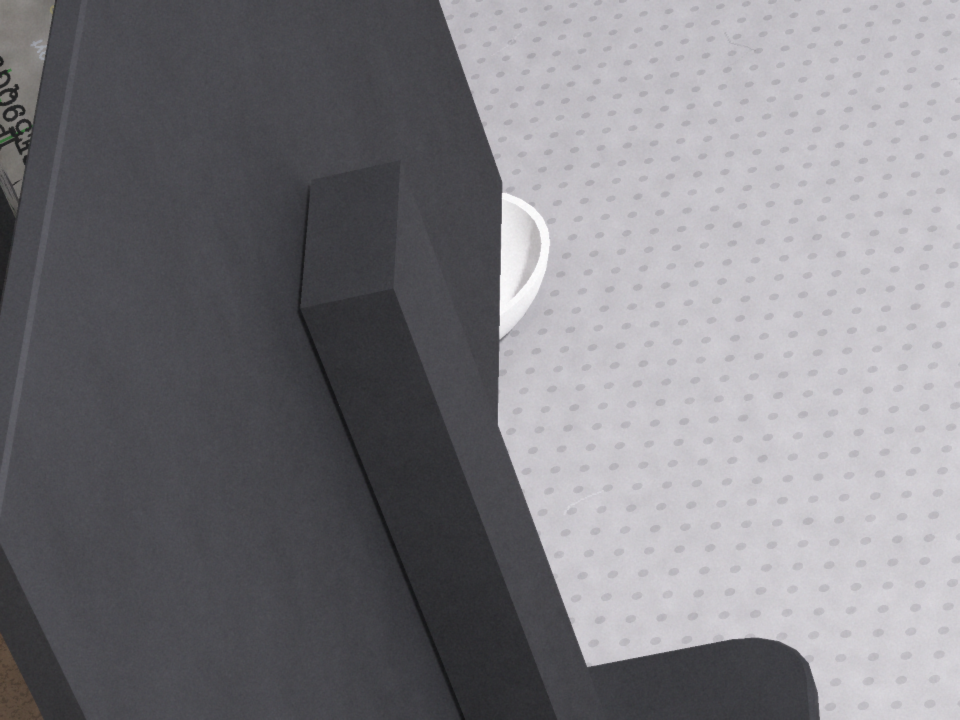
Measured from the camera, point 564,234 is 1.45 metres away.
Relative to the camera, point 745,362 sits at a depth of 1.36 metres.
Between point 247,624 and point 22,705, the more distant from the lens is point 22,705.
From the viewpoint of this photo, point 383,138 is 1.14 metres away.
From where the picture was taken, point 407,355 is about 0.99 metres away.
